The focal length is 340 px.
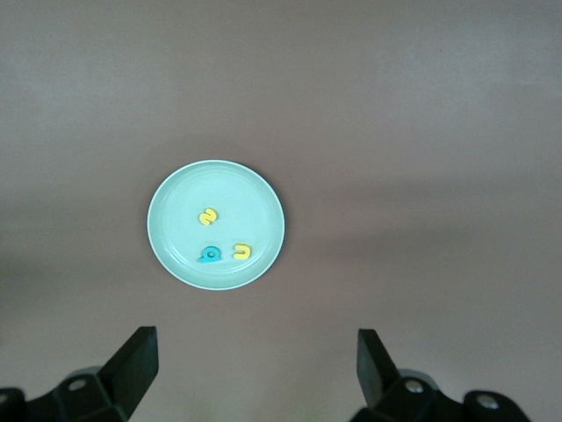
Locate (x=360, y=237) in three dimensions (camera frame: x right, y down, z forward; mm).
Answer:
(123, 41, 542)

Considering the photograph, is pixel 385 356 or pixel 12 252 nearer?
pixel 385 356

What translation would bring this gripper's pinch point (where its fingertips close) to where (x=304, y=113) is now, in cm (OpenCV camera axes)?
(4.1, -20.1, 32.5)

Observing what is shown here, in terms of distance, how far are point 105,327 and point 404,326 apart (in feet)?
1.65

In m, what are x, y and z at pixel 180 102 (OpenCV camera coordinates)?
(-0.144, -0.154, 0.474)

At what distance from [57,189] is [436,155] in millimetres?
567

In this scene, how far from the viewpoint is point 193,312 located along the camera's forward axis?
0.56 m

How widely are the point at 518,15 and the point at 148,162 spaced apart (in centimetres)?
56.6

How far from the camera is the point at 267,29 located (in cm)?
45.8

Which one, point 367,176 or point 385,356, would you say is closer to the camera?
point 385,356

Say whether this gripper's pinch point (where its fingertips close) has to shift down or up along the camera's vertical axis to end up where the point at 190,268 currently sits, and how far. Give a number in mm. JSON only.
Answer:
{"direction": "down", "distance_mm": 27}

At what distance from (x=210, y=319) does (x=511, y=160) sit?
1.787 feet

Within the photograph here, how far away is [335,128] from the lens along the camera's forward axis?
49.8 centimetres

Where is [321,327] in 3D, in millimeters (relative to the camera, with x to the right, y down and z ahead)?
(66, 196, 578)

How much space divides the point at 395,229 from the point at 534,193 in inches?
9.20

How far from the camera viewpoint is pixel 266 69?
47.1 cm

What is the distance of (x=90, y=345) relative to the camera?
0.56 meters

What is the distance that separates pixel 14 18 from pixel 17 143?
159 mm

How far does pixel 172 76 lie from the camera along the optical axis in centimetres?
46.5

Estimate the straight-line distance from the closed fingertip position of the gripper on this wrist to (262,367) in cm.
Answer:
47.7

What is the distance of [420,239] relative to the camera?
1.804 feet

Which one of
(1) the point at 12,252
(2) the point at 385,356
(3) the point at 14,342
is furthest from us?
(3) the point at 14,342

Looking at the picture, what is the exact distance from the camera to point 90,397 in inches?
3.95

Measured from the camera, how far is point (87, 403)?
0.10m

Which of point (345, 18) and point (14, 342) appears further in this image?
point (14, 342)

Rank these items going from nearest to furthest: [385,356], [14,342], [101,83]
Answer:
[385,356]
[101,83]
[14,342]

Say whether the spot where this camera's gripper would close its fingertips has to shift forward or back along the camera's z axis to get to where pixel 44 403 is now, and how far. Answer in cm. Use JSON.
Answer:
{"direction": "back", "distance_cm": 6.1}
